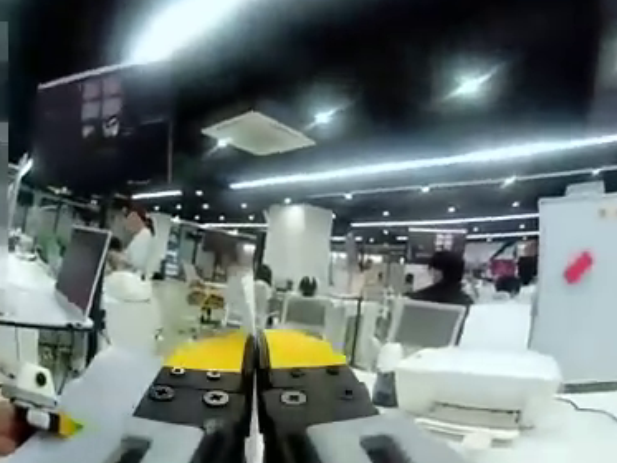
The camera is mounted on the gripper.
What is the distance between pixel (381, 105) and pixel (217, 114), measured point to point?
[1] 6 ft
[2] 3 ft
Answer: [1] 6 ft
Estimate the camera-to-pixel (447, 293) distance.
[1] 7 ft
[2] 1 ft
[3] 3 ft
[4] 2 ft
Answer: [1] 7 ft
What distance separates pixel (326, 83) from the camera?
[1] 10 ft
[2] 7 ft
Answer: [1] 10 ft
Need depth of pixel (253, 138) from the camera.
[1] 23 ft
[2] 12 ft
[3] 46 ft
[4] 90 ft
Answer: [2] 12 ft
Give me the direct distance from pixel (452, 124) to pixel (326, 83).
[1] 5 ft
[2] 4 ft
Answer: [1] 5 ft
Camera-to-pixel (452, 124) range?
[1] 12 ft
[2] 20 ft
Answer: [1] 12 ft
